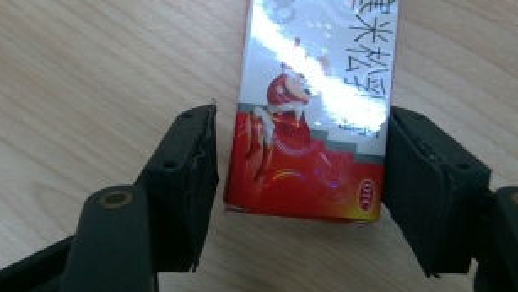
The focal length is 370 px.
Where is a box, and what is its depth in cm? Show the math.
Location: (323, 21)
Edges: (244, 52), (392, 66)
Apparent size = √((392 − 244)² + (66 − 52)²) = 149 px
Real size ≈ 3.6 cm
Depth = focal length × real size / apparent size = 370 × 3.6 / 149 = 8.9 cm
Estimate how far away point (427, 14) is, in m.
0.12
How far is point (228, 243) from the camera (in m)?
0.12
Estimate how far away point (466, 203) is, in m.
0.07
